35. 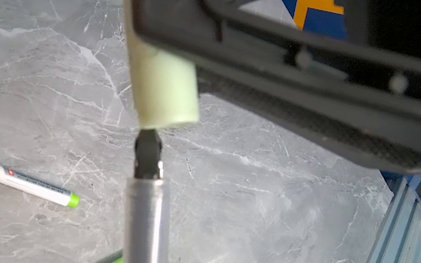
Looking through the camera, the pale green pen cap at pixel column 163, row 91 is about 2.6 inches away.
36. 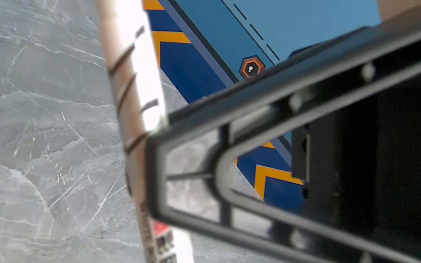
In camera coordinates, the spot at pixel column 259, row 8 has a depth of 24.6 inches.
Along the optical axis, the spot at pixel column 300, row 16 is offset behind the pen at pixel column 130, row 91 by 21.5 inches.
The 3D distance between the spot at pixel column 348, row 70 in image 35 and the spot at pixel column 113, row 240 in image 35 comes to 8.9 inches.
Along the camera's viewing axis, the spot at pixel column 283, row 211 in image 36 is 2.9 inches out.
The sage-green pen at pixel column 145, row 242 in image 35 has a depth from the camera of 2.8 inches.
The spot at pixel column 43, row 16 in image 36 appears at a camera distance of 18.3 inches.
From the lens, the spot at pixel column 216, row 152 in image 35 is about 14.2 inches away.
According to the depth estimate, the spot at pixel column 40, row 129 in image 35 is 9.4 inches from the camera.
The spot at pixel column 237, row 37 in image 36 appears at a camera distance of 25.5 inches.
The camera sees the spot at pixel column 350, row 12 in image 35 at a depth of 4.1 inches.
